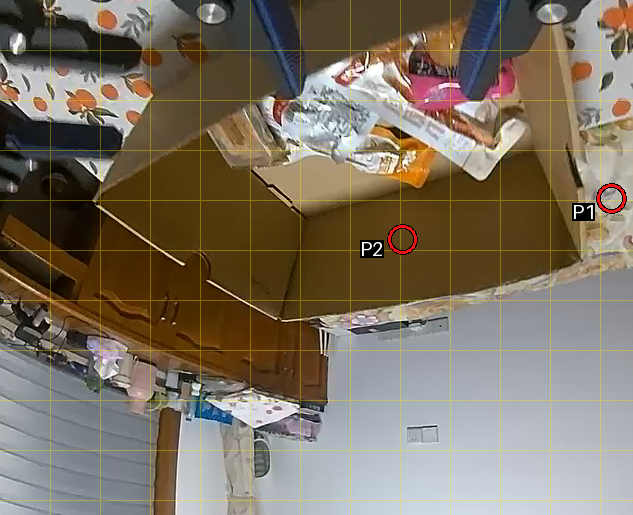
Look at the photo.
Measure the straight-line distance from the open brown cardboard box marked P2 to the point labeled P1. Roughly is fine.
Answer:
74 cm
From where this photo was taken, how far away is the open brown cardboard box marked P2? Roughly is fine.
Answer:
38 cm
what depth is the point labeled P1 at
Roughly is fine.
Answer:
76 cm
